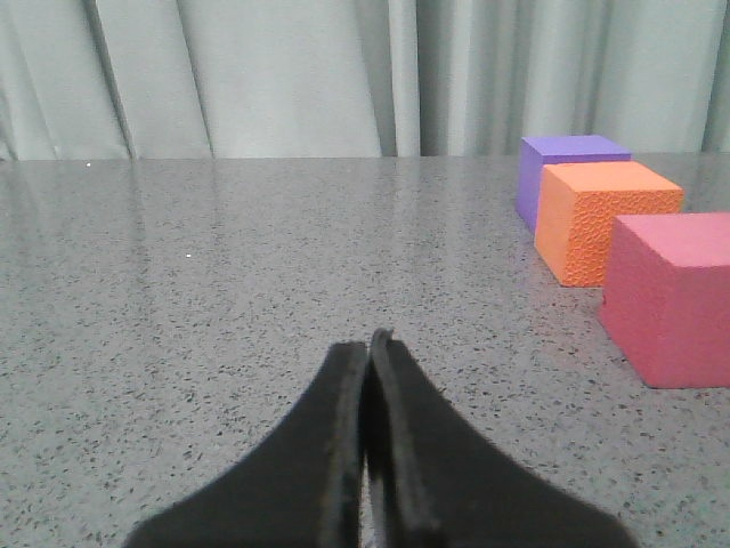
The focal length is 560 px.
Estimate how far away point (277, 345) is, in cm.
28.6
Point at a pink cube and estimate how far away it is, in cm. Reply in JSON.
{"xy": [665, 311], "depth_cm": 23.1}
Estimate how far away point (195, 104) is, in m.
0.631
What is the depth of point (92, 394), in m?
0.255
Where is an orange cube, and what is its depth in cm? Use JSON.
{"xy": [582, 194], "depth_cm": 31.4}
